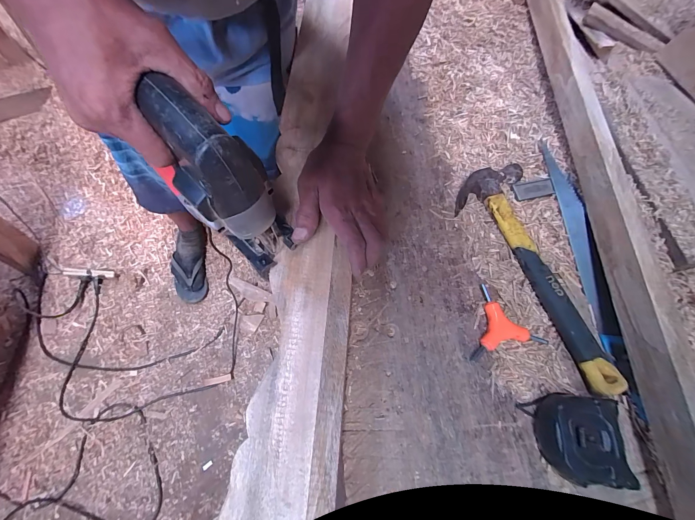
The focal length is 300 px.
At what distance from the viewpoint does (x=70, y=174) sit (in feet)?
3.85

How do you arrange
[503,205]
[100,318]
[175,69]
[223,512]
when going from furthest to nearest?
[100,318] > [503,205] > [223,512] > [175,69]

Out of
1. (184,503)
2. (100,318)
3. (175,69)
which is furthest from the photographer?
(100,318)

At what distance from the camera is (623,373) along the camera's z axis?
37.8 centimetres

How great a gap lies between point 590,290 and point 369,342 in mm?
333

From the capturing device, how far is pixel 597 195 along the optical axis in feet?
1.41

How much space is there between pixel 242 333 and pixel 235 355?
2.87 inches

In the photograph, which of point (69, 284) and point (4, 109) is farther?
point (4, 109)

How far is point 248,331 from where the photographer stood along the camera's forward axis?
108.0 cm

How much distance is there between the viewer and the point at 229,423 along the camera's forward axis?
3.119 ft

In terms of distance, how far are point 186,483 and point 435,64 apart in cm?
122.6

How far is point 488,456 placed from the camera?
33.4 centimetres

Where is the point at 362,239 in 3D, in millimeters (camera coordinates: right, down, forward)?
(17, -23, 345)

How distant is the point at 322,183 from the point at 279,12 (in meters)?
0.30

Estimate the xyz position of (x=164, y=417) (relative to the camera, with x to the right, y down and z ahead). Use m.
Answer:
(-0.563, 0.484, 0.934)

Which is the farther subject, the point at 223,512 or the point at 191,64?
the point at 223,512

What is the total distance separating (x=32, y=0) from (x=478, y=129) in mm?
535

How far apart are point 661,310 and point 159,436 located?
117.1 cm

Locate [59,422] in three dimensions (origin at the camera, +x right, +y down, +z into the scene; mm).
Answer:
(-844, 478, 891)

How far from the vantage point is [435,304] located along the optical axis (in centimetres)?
39.9

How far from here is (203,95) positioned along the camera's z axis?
24.1 centimetres

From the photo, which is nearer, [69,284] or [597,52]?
[597,52]

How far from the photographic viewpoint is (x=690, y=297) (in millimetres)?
446
